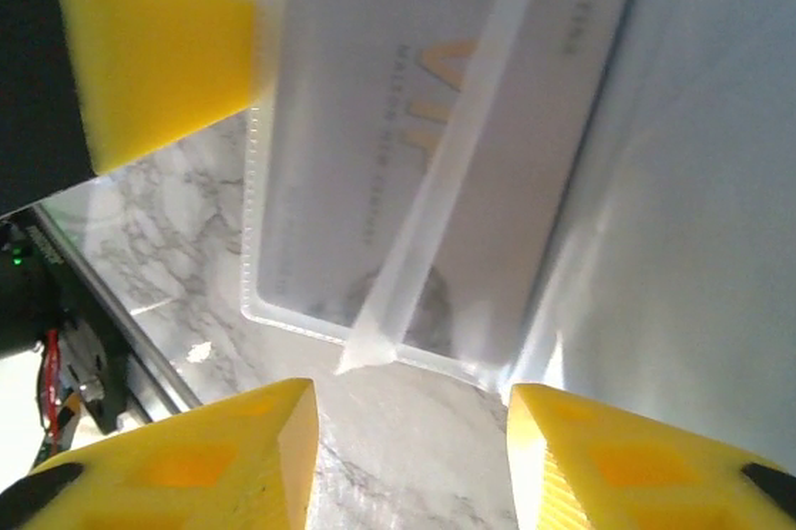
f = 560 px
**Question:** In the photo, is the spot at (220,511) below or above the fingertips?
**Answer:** Below.

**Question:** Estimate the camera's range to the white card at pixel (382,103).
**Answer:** 0.100 meters.

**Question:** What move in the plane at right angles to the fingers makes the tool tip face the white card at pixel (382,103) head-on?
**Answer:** Left by 0.006 meters, up by 0.044 meters.

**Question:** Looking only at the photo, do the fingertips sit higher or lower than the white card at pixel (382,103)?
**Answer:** Lower.

